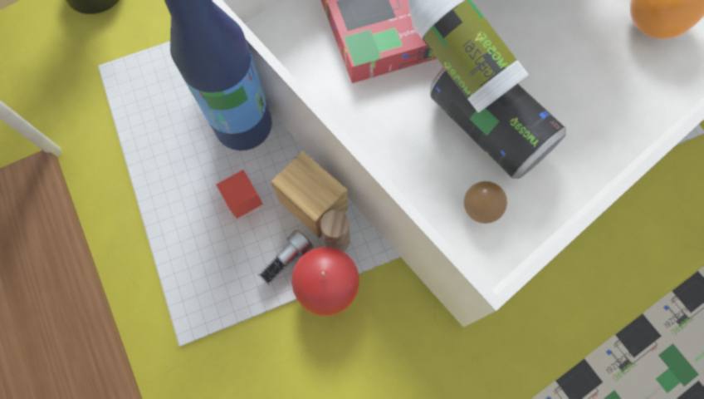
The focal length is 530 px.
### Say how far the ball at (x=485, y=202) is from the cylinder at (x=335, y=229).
About 13.8 centimetres

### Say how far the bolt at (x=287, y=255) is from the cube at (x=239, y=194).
About 7.3 centimetres

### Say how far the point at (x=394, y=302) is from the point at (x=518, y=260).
About 12.3 centimetres

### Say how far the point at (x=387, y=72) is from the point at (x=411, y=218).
About 22.7 centimetres

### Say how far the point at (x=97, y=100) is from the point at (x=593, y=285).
About 53.4 centimetres

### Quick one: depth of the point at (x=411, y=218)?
About 38.9 centimetres

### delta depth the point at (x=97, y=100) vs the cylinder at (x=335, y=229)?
About 11.3 centimetres

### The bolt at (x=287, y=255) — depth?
About 48.3 centimetres

